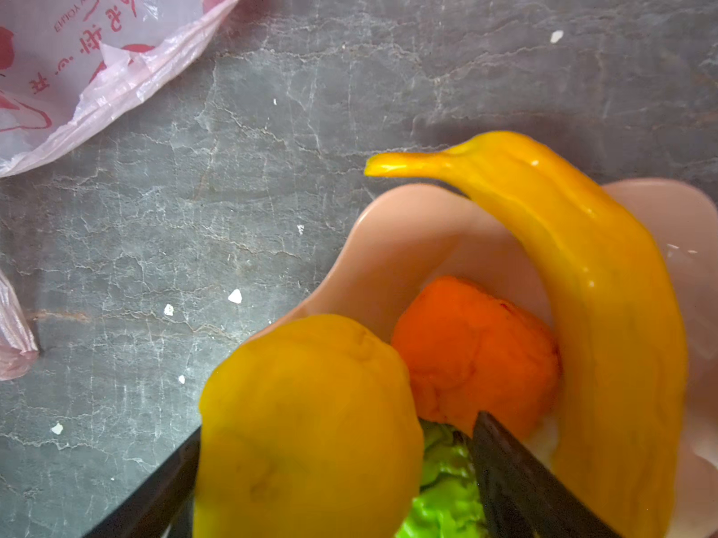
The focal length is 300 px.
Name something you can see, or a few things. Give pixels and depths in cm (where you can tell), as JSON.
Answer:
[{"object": "banana", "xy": [595, 279], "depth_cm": 10.6}, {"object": "yellow ball", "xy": [306, 419]}, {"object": "peach dish", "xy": [395, 242]}]

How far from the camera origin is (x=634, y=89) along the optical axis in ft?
0.563

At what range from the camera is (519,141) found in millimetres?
113

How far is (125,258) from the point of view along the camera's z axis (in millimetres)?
199

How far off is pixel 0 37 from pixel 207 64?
0.172 metres

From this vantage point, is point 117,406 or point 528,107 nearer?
point 528,107

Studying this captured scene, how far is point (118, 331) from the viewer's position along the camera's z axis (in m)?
0.200

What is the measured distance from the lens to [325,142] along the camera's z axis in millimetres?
186

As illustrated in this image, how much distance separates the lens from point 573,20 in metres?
0.174

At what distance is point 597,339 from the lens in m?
0.110

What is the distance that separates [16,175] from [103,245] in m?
0.090

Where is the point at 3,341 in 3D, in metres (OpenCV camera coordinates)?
(-0.260, 0.050, 0.208)

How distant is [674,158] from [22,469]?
1.485ft

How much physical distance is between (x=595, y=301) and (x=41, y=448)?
33.8 cm

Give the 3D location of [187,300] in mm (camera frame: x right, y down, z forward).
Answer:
(-114, 19, 195)

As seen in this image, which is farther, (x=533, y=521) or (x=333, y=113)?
(x=333, y=113)

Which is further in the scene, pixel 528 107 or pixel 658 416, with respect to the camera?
pixel 528 107

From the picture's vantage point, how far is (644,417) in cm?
10.6
